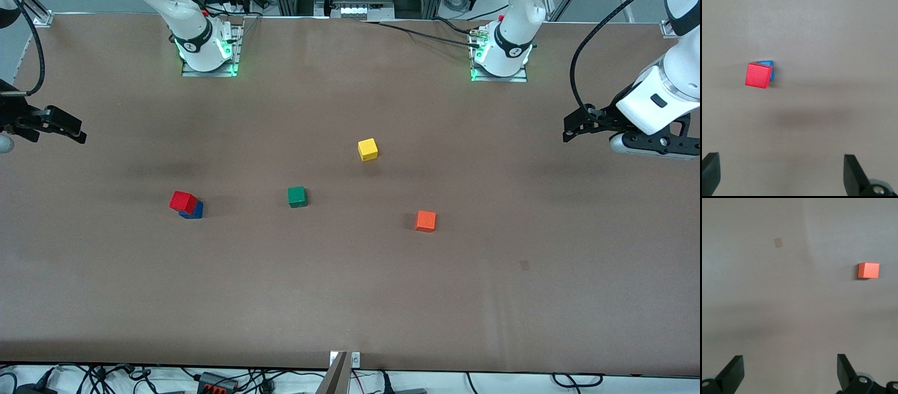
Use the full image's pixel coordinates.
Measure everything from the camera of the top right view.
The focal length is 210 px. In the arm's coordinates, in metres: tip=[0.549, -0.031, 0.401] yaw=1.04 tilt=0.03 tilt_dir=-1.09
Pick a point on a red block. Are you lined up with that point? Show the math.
Red block: pixel (758, 74)
Going straight down, the gripper lands at: (794, 83)
Offset right in the picture ≈ -0.076 m
Offset up in the picture ≈ 0.034 m
Picture right, in the arm's axes = (cos(yaw), sin(yaw)) = (cos(1.04), sin(1.04)) = (0.506, 0.862)
Picture up, in the arm's axes = (-sin(yaw), cos(yaw)) = (-0.862, 0.506)
Move = offset right * picture right + offset up * picture up = -0.076 * (0.506, 0.862) + 0.034 * (-0.862, 0.506) = (-0.068, -0.048) m
New position = tip + move = (0.549, -0.031) + (-0.068, -0.048) = (0.481, -0.079) m
Distance to move = sqrt((-0.068)^2 + (-0.048)^2) = 0.083 m
Lined up (within 0.02 m)? 0.083 >= 0.02, so no
